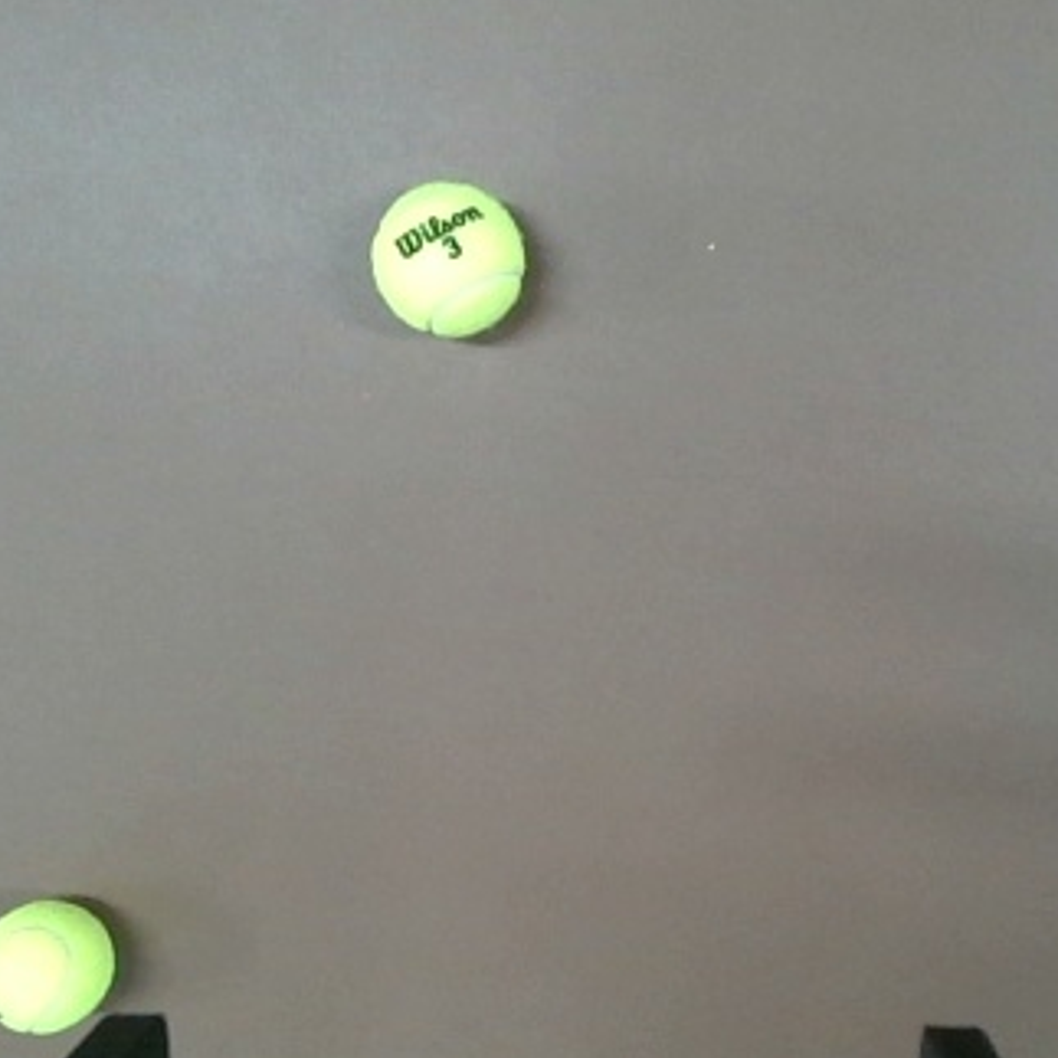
The width of the tennis ball located at (453, 260) is 3 inches.
From where the picture was taken, the tennis ball located at (453, 260) is about 22 inches away.
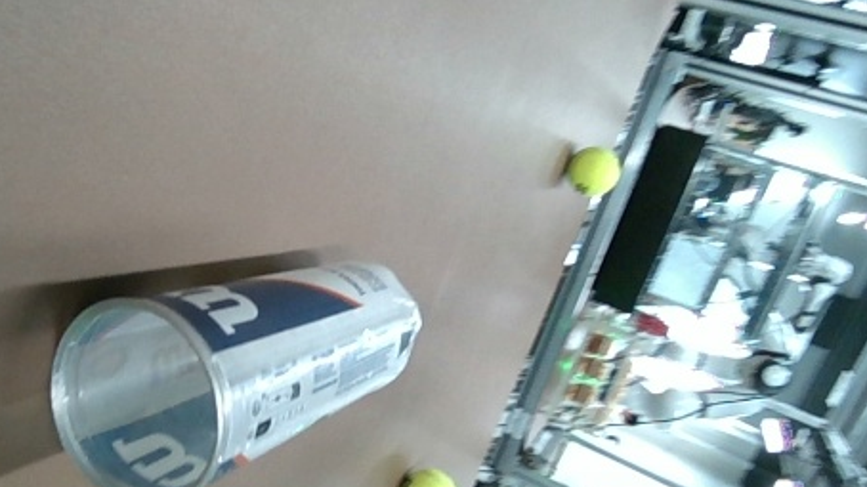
The width of the can is 3 inches.
From where the picture was taken, the can is about 10 inches away.
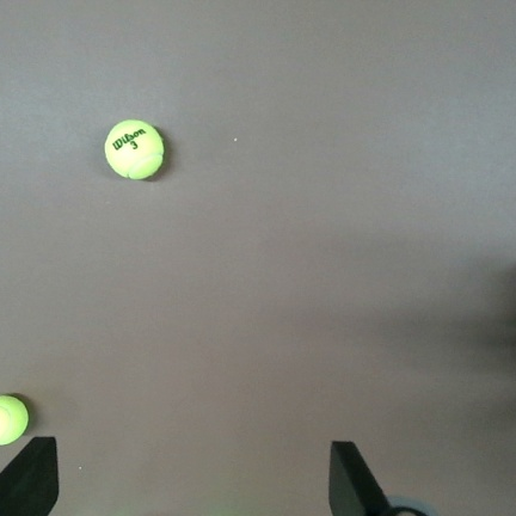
From where the picture was taken, the tennis ball located at (133, 142) is about 21 inches away.
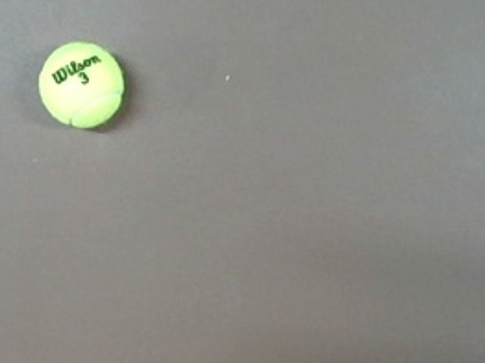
From where the picture was taken, the tennis ball located at (80, 82) is about 22 inches away.
